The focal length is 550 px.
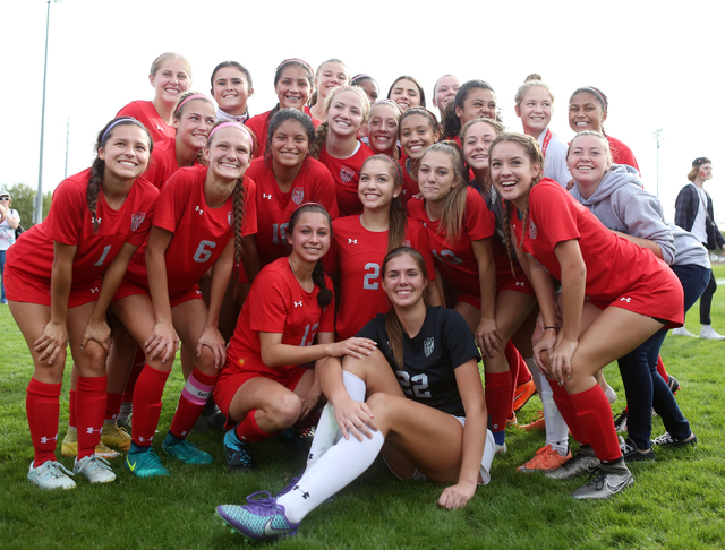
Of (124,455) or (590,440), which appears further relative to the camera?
(124,455)

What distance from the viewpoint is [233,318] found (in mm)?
4641

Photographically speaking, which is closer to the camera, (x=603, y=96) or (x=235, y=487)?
(x=235, y=487)

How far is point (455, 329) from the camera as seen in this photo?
3.28m

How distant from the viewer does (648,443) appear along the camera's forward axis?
143 inches

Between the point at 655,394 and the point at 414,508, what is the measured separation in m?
2.06

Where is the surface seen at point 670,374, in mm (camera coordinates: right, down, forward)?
(3548, 1144, 6387)

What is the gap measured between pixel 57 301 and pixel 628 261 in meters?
3.40

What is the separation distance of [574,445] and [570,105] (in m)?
2.72

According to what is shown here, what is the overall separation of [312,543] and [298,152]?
257 cm

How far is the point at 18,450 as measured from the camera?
3895 millimetres

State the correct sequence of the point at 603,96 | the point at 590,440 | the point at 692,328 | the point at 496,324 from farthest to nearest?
the point at 692,328 → the point at 603,96 → the point at 496,324 → the point at 590,440

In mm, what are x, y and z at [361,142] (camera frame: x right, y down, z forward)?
(-5, -1144, 4758)

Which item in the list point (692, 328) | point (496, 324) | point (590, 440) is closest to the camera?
point (590, 440)

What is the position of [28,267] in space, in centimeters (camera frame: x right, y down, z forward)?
(-207, -5, 344)

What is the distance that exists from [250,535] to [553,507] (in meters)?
1.58

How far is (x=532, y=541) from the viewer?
8.52 feet

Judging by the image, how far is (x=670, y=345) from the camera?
8.10 meters

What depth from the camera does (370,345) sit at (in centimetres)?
327

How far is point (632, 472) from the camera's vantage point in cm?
343

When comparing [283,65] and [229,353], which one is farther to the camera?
[283,65]

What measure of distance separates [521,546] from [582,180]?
2.29m

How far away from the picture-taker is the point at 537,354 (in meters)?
3.38
